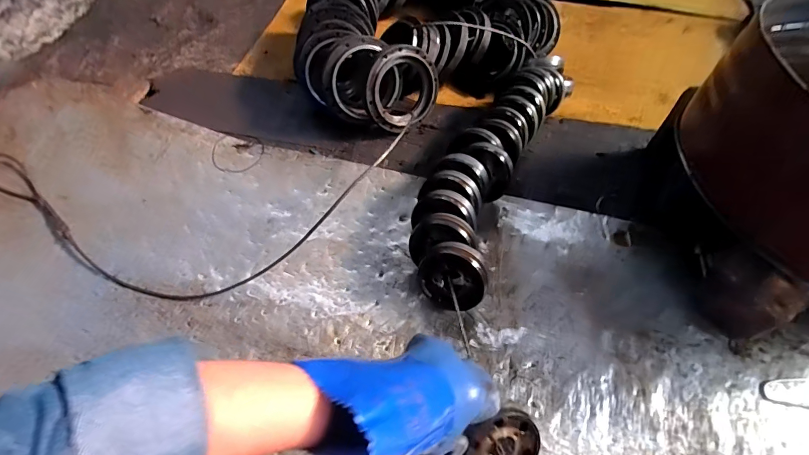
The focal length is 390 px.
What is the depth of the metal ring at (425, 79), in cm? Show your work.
Edge pixels: (400, 44), (400, 132)
Real size: about 21.2 cm
Size in pixels = 132 - 44 = 88 px
Depth = focal length * real size / size in pixels = 390 * 21.2 / 88 = 94.0 cm
